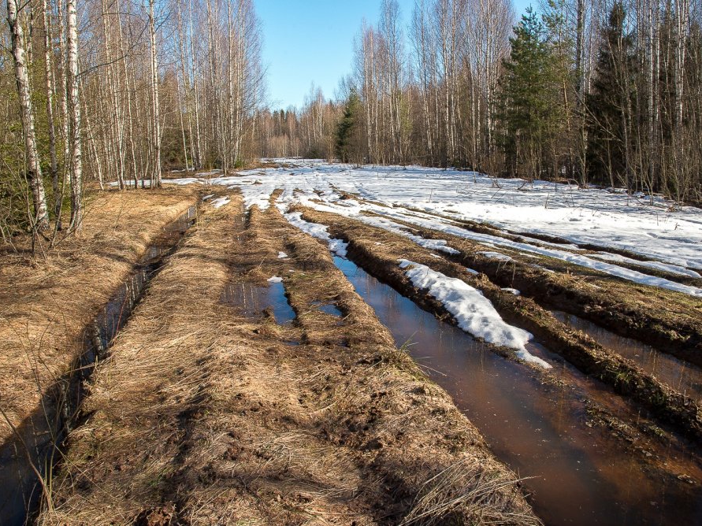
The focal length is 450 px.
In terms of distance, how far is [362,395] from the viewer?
3886 mm

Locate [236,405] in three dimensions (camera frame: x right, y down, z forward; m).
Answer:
(-0.91, 1.14, 3.62)

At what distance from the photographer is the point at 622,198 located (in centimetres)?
1638

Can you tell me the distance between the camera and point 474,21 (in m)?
31.4

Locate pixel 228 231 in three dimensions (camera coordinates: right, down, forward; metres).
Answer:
(-3.23, -0.84, 11.95)

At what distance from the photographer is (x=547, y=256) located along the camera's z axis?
8.47 meters

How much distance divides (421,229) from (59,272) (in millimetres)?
7864

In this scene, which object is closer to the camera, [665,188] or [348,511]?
[348,511]

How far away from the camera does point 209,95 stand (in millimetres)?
34155

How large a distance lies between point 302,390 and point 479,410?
5.17 ft

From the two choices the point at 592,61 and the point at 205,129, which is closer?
the point at 592,61

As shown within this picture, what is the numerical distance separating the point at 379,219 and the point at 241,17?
1070 inches

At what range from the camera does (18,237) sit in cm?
944

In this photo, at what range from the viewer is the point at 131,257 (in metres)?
9.29

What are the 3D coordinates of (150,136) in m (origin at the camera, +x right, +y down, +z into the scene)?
(-8.76, -5.53, 19.91)

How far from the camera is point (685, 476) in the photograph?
3.01 m

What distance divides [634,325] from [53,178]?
10213mm

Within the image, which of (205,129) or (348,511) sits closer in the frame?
(348,511)

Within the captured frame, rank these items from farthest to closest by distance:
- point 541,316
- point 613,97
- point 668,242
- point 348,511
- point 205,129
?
1. point 205,129
2. point 613,97
3. point 668,242
4. point 541,316
5. point 348,511

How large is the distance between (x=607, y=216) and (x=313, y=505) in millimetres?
13040

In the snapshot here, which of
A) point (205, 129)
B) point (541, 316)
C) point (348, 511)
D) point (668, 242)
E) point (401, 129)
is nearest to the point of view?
point (348, 511)

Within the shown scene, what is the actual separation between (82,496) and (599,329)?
548cm

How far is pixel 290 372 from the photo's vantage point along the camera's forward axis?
4.26m
